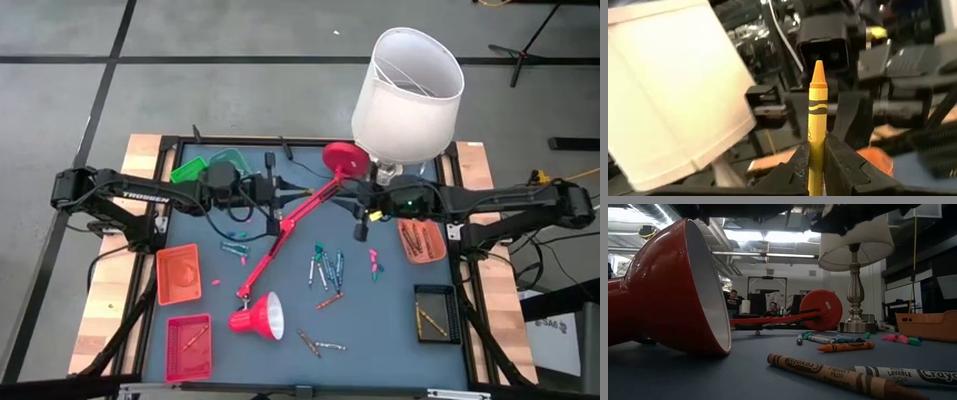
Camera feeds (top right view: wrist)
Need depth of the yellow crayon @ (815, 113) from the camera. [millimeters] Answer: Roughly 95 millimeters from the viewpoint.
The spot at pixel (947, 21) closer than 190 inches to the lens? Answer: yes
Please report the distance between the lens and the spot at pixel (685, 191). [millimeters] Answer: 34 millimeters from the camera.
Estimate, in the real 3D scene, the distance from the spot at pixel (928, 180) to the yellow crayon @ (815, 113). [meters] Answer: The distance is about 0.473 meters.
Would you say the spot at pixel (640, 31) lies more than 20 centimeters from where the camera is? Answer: yes
